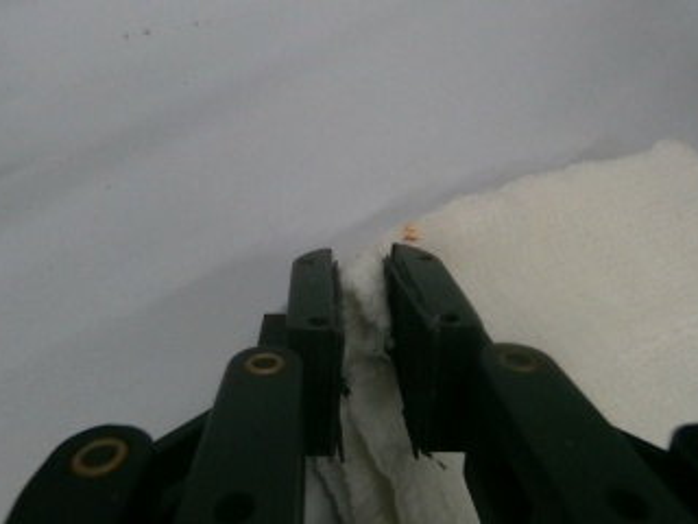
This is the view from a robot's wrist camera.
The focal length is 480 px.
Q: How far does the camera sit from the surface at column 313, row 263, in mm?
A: 92 millimeters
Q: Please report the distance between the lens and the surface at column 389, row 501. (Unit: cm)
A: 8.2 centimeters
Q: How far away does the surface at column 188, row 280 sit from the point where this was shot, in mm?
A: 108 millimeters
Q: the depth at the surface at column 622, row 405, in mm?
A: 95 millimeters
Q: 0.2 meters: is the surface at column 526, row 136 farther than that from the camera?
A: no
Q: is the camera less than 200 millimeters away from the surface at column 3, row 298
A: yes
